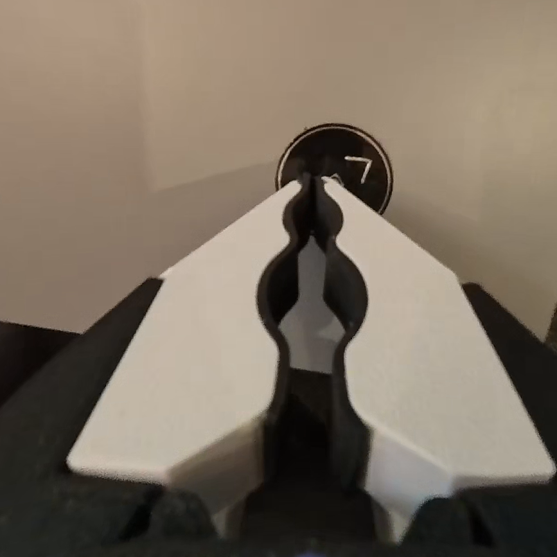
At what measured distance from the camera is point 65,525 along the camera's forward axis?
63mm

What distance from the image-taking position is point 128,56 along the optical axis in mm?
136

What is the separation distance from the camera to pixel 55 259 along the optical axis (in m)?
0.152

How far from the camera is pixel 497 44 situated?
0.409ft

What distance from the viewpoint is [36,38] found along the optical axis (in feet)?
0.443

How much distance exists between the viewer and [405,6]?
0.406 feet

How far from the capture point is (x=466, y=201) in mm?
141

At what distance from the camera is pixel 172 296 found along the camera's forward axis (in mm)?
93

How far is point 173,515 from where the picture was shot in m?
0.063
